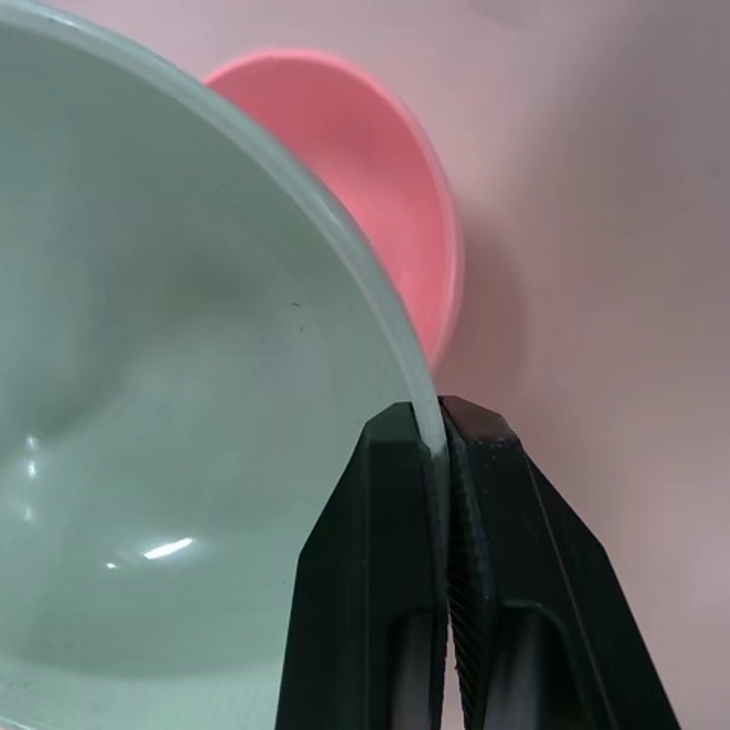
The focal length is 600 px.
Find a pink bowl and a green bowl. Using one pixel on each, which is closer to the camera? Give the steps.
Pink bowl: pixel (332, 114), depth ≈ 18.5 cm
Green bowl: pixel (146, 333), depth ≈ 12.9 cm
Compare the depths: 12.9 < 18.5
Answer: green bowl
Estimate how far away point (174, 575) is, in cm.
14.2
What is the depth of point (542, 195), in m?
0.201
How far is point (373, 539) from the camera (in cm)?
6.5
